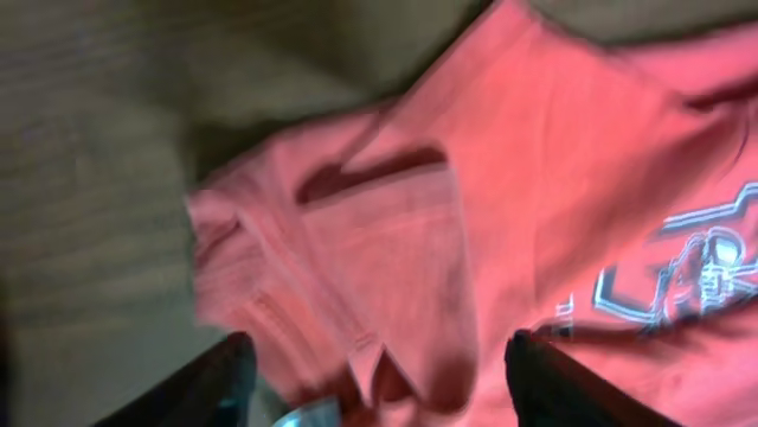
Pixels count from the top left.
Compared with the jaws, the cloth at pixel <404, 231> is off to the right.
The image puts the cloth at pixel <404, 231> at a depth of 16.9 cm.
